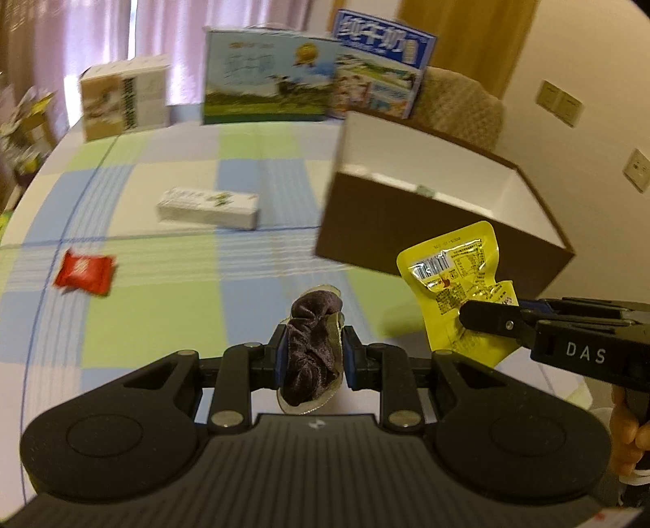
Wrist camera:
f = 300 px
* **the surface at (243, 189) camera range:** 43.0 centimeters
* **the surface at (121, 82) observed depth:** 39.7 centimeters
* **the surface at (438, 339) depth:** 20.4 centimeters
* **depth order the surface at (256, 29) vs the surface at (286, 284) - farther:** The surface at (256, 29)
